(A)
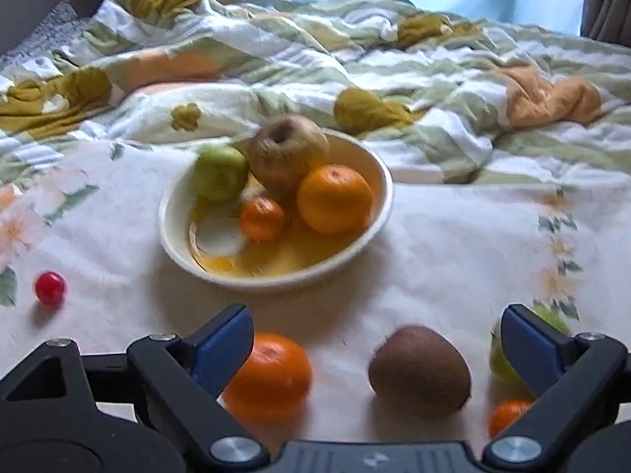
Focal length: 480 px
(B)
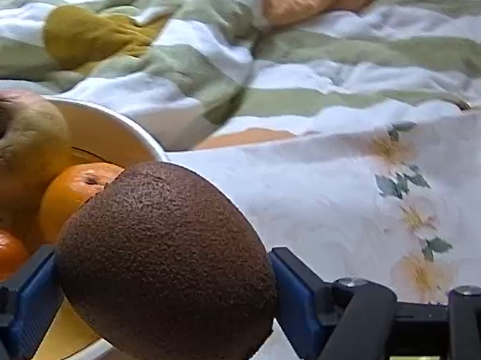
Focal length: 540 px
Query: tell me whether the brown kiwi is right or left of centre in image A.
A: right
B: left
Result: A
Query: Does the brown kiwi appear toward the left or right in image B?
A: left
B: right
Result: A
